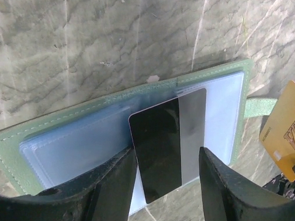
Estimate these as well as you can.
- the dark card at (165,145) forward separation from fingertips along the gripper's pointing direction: 0.3 in
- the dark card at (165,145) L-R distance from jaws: Left 0.3 in
